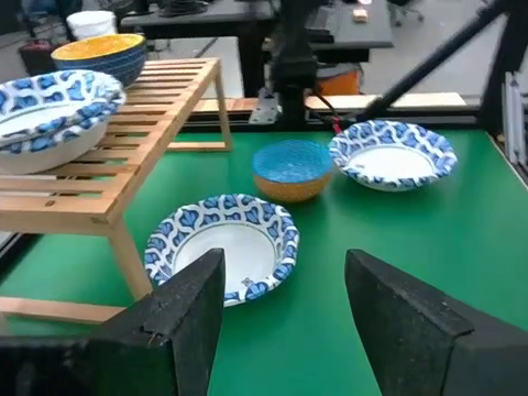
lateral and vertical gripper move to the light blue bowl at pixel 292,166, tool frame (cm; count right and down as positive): [+4.6, +8.0]
